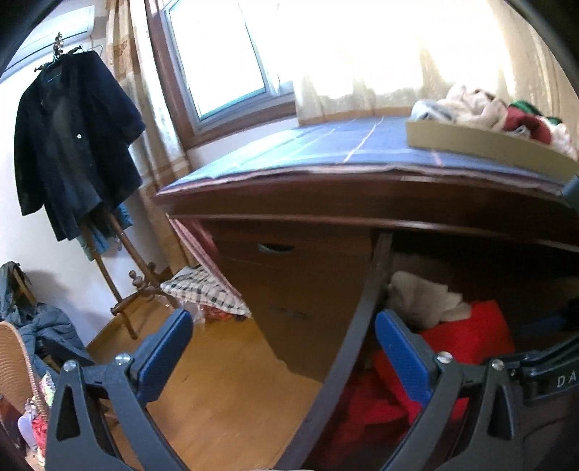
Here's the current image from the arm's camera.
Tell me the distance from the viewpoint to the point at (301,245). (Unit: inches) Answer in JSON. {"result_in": 11.8}
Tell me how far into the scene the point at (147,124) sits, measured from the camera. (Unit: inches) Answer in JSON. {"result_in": 36.9}
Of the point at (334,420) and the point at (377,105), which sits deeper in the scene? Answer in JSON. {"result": "point at (377,105)"}
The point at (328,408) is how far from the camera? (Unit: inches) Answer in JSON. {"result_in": 3.7}
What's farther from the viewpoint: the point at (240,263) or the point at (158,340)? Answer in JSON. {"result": "point at (240,263)"}
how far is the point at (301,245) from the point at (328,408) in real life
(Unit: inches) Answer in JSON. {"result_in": 8.8}
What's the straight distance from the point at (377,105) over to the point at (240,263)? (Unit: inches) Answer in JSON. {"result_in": 24.4}
